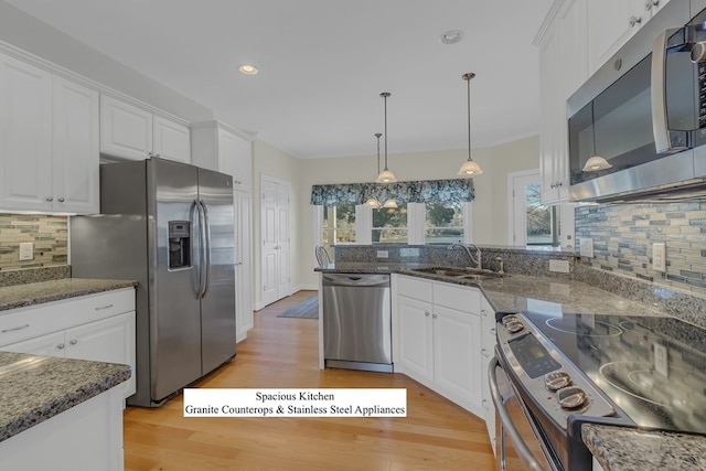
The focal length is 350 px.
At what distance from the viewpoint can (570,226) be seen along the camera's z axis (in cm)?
418

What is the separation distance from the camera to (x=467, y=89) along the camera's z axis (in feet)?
11.4

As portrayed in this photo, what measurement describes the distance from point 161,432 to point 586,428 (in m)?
2.32

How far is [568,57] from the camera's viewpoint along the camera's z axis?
5.53 feet

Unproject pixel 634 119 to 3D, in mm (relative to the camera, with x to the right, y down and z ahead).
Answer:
(775, -319, 949)

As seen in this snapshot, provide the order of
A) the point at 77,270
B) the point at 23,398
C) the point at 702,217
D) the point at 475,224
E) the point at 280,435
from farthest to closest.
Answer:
1. the point at 475,224
2. the point at 77,270
3. the point at 280,435
4. the point at 702,217
5. the point at 23,398

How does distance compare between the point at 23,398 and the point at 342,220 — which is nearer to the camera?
the point at 23,398

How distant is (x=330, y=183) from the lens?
6.57m

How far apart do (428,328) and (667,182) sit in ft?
5.99

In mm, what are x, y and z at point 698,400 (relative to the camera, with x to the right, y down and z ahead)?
(684, 327, 683)

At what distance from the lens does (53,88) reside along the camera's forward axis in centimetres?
216

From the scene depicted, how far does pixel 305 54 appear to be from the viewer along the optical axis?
276 centimetres

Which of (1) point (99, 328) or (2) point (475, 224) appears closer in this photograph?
(1) point (99, 328)

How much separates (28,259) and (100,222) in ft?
1.56

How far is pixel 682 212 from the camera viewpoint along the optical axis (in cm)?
127

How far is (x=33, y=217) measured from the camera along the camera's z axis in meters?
2.34

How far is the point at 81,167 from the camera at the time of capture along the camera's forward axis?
7.66ft

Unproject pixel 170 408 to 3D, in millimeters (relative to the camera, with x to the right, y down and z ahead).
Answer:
(-1252, 1188, 2367)

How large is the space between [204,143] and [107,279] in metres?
1.52

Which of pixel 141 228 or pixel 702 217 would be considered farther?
pixel 141 228

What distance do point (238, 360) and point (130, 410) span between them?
0.97m

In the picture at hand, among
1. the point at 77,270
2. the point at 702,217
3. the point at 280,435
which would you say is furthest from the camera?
the point at 77,270

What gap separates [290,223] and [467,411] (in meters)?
4.70
